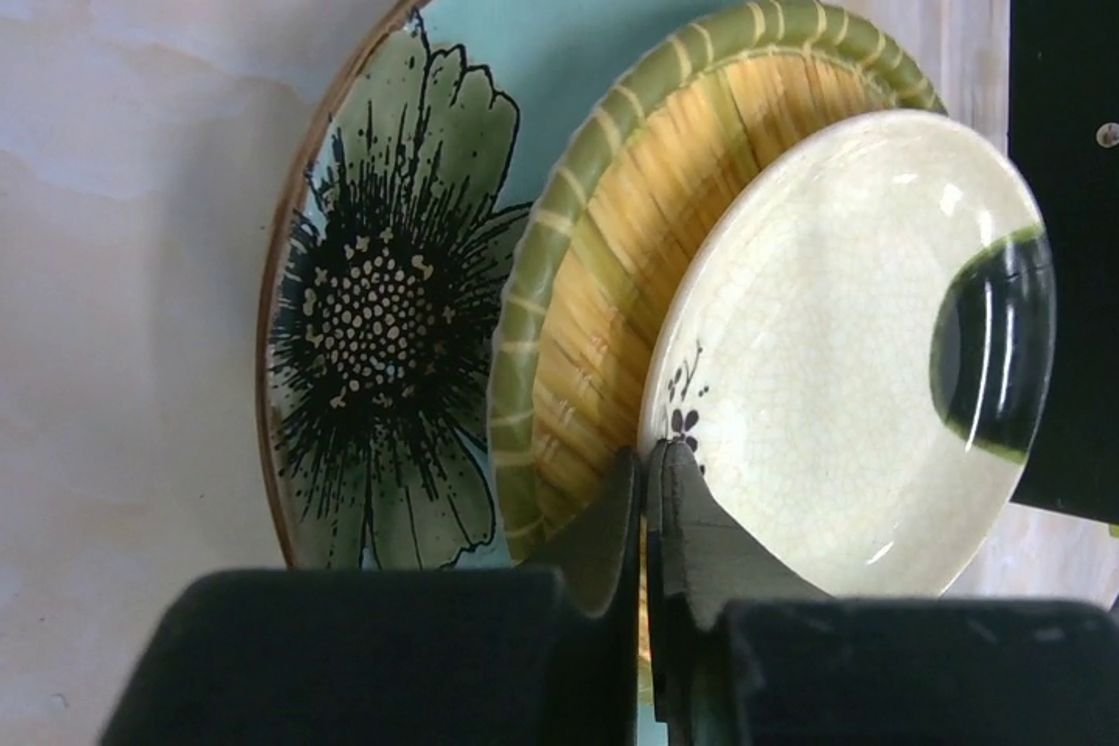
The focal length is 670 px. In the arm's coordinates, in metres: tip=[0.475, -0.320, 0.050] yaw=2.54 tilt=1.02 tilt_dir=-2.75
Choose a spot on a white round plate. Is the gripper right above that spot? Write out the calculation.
White round plate: at (852, 364)
Where the gripper would land: (581, 443)
Error right in the image ≈ 0.074 m
Error up in the image ≈ 0.018 m
Image right, in the arm's axes = (cos(yaw), sin(yaw)) = (cos(2.54), sin(2.54)) = (-0.824, 0.566)
Image up, in the arm's axes = (-sin(yaw), cos(yaw)) = (-0.566, -0.824)
Move = error right * image right + error up * image up = 0.074 * (-0.824, 0.566) + 0.018 * (-0.566, -0.824) = (-0.071, 0.027) m
Target = tip + move = (0.475, -0.320) + (-0.071, 0.027) = (0.404, -0.293) m
Length of the move = sqrt((-0.071)^2 + 0.027^2) = 0.076 m
Lined up (within 0.02 m)? 0.076 >= 0.02, so no
